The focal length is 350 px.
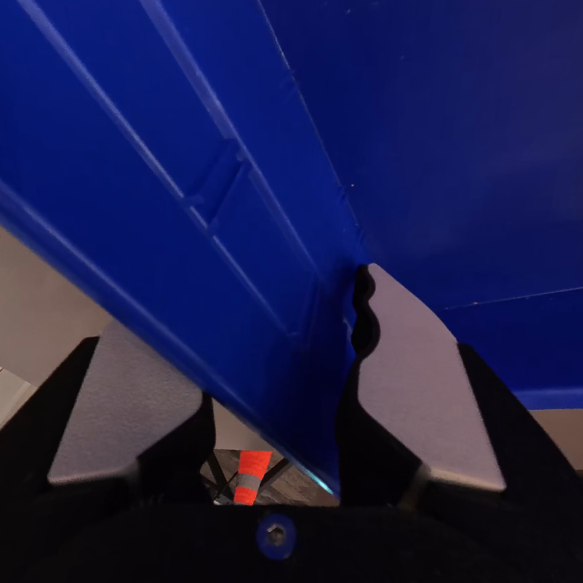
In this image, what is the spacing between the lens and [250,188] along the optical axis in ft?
0.29

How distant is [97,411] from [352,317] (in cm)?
9.4

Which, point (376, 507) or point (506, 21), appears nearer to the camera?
point (376, 507)

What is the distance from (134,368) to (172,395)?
0.043ft

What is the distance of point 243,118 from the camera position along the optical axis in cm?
9.0

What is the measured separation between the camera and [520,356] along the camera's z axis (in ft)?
0.51

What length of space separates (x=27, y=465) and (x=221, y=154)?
72mm

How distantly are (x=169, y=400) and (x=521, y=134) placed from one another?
136 mm

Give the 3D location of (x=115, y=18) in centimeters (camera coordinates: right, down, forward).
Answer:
(-3.1, -4.8, 6.0)

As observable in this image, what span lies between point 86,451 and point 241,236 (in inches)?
2.14

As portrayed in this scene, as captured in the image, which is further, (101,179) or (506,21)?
(506,21)

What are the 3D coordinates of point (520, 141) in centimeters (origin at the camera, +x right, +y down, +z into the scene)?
(7.7, -5.1, 12.1)

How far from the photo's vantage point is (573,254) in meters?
0.15

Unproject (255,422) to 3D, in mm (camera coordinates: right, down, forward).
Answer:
(-9, 31, 84)

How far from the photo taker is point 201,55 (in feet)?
0.26

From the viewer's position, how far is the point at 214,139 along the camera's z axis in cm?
8.0

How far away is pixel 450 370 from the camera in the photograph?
0.08 meters

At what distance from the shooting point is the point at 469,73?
110mm

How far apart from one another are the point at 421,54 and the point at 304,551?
129mm

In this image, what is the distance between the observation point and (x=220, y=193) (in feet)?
0.26
